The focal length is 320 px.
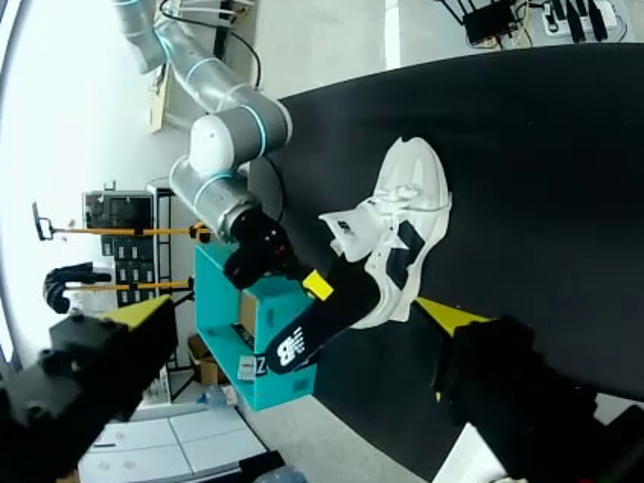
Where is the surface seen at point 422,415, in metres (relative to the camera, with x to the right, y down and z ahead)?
(0.176, 0.302, 0.474)

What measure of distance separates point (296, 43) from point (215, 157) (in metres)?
1.909

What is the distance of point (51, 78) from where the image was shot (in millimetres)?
1929

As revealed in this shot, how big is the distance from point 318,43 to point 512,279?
191.0cm

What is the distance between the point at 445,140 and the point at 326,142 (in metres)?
0.276

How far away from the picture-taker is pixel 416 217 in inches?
16.15

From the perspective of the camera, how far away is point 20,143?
1.926 m

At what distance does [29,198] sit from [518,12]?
149.48 inches

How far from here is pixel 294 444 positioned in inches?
92.51

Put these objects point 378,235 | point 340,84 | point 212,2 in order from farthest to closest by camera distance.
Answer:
point 212,2
point 340,84
point 378,235

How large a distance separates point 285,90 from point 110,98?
1829 millimetres

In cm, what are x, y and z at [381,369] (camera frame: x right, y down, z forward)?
(11.1, 23.6, 55.0)

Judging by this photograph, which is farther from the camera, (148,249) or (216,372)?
(216,372)

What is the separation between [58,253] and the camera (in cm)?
242.8

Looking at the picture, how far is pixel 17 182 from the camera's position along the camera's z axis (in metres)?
2.002

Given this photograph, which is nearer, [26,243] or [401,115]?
[401,115]

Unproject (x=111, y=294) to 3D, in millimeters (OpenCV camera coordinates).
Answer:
(-1948, 583, 2542)

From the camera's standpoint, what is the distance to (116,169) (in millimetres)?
2598

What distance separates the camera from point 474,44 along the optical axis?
35.09 inches

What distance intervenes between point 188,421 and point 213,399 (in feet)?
1.364

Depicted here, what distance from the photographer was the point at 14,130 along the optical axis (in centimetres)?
184.5

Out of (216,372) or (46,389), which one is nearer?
(46,389)

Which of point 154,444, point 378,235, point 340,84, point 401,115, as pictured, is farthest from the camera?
point 154,444
